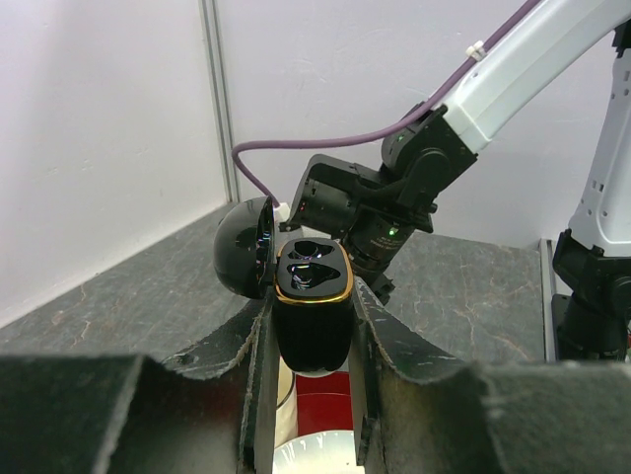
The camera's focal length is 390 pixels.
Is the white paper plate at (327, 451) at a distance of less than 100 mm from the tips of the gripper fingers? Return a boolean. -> false
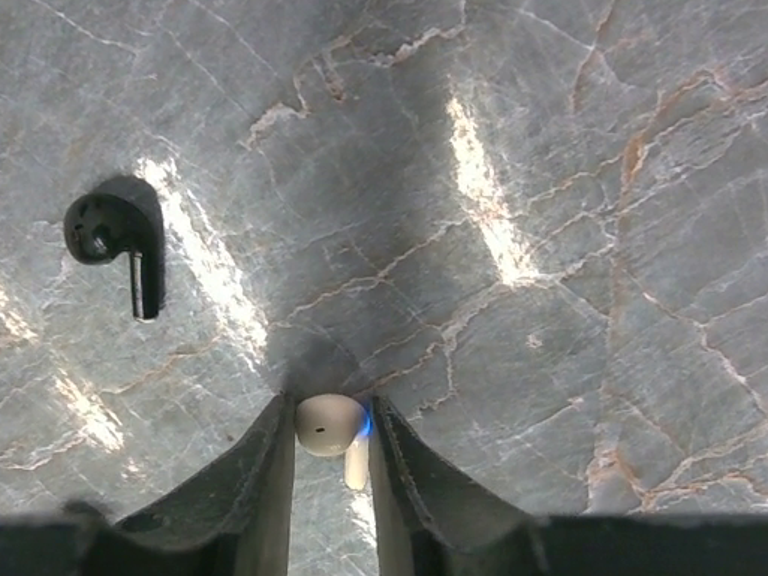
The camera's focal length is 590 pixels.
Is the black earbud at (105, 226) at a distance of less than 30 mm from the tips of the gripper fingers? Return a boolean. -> false
